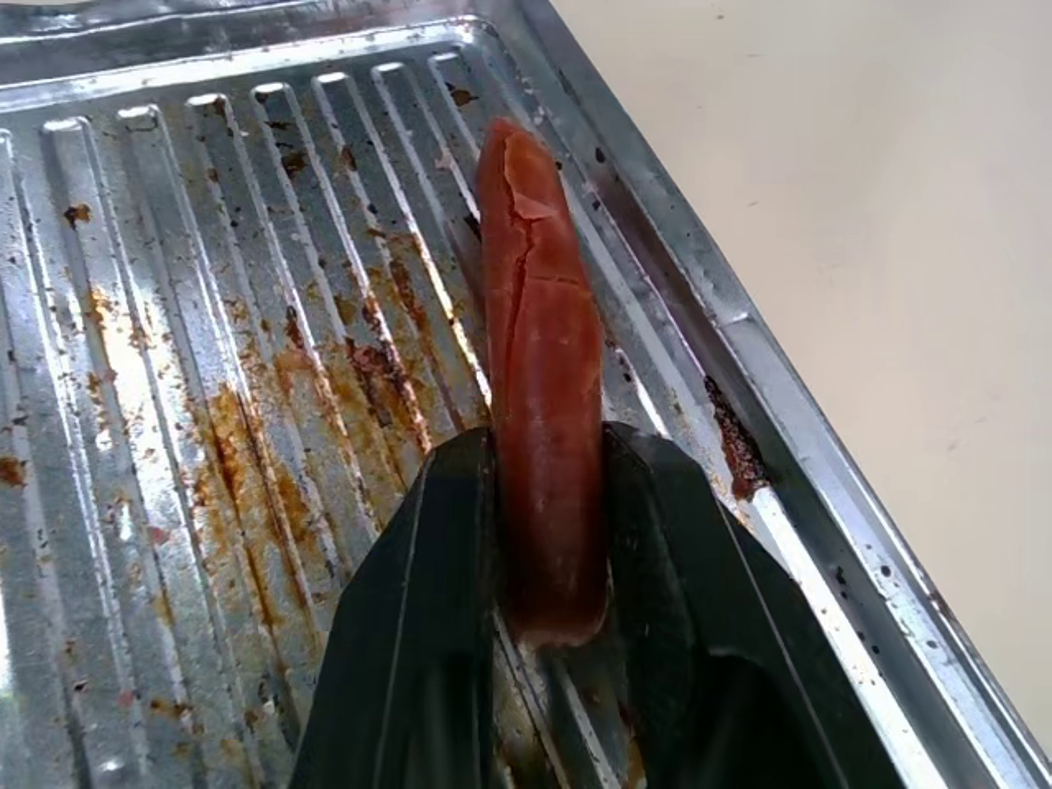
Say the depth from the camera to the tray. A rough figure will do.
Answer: 5 in, roughly.
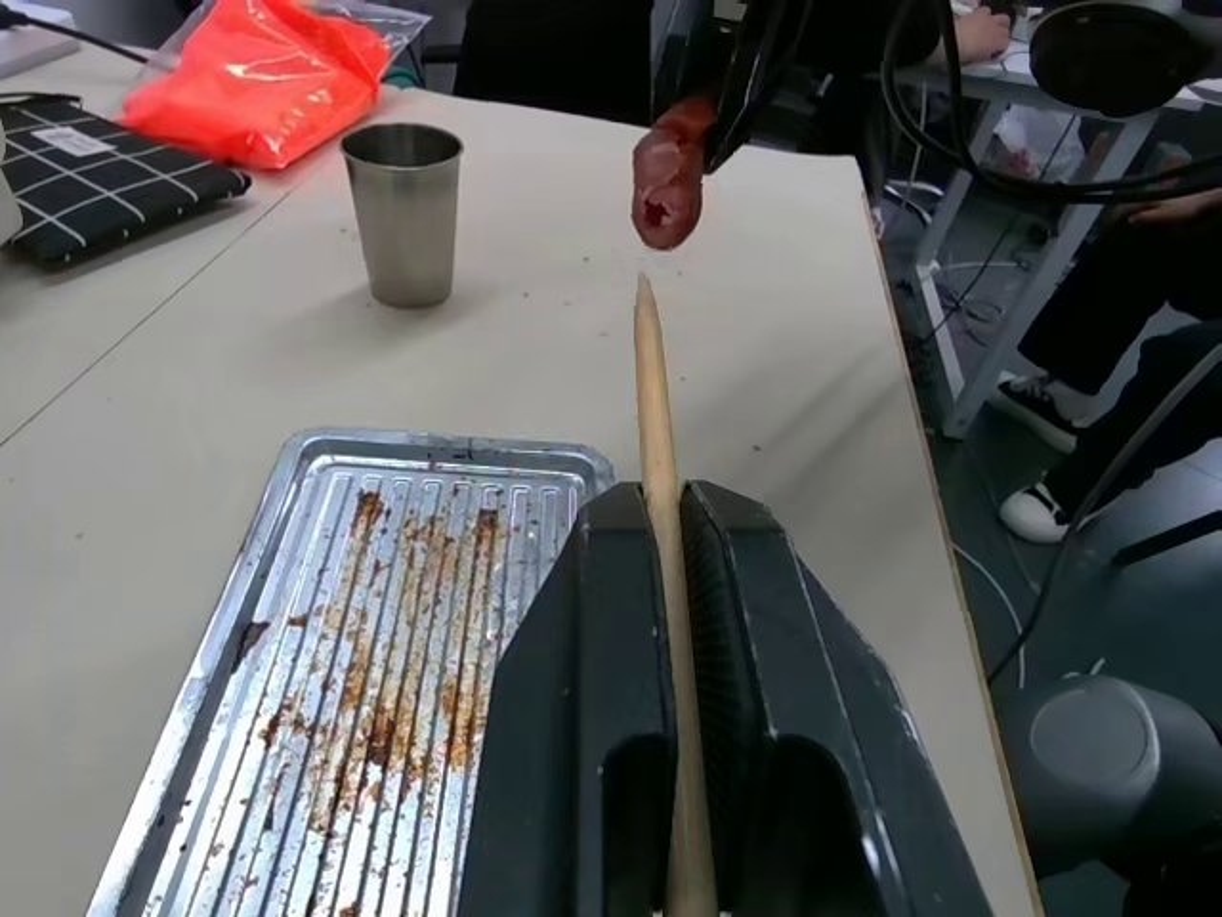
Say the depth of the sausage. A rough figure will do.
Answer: 7 in, roughly.
